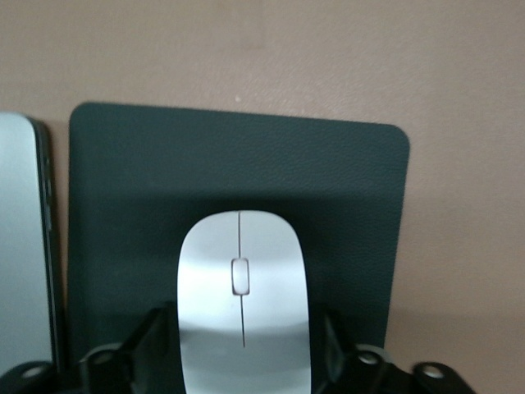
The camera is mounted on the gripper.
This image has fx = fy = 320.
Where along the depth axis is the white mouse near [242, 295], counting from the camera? Approx. 13.1 cm.
